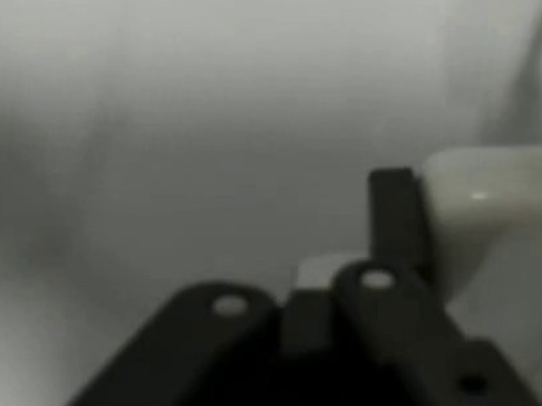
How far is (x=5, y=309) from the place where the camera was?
21.5 centimetres

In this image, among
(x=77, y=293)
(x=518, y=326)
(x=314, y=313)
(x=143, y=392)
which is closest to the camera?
(x=143, y=392)

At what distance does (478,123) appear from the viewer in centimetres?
19.0

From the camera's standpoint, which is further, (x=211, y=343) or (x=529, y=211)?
(x=529, y=211)

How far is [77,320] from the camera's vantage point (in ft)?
0.713

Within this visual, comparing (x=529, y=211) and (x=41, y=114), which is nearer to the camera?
(x=529, y=211)

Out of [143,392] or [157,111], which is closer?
[143,392]

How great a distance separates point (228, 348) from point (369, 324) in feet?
0.055

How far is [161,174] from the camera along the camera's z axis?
0.645 feet

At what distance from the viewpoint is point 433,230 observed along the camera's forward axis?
0.148 meters

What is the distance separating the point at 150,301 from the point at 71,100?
0.164 feet

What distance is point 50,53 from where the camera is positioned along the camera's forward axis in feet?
0.598

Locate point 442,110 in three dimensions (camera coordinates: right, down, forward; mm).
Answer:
(34, -18, 188)

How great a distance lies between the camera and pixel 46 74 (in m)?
0.185

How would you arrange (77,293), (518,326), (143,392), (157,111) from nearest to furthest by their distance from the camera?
(143,392) → (518,326) → (157,111) → (77,293)

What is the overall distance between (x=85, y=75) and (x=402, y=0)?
2.40 inches

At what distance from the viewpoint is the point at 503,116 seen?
0.189 m

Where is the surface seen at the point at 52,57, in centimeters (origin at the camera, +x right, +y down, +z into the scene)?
(-4.0, -2.7, 18.2)

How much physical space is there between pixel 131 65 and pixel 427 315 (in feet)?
0.296

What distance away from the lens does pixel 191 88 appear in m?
0.186

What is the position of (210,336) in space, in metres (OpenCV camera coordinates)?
(-0.007, 0.015, 0.114)

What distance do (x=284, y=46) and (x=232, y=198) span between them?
0.116 ft

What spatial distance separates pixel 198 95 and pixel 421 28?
4.4cm
